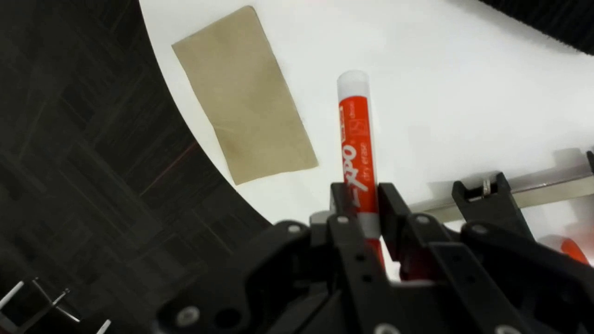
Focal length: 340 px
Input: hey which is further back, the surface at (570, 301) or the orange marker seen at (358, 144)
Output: The orange marker seen at (358, 144)
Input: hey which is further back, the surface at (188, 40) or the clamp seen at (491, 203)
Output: The surface at (188, 40)
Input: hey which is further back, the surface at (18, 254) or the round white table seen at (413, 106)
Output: The surface at (18, 254)
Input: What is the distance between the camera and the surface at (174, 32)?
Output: 32.7 cm
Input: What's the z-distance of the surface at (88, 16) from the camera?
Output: 122.9 cm
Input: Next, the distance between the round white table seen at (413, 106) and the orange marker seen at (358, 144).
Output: 13.8 cm
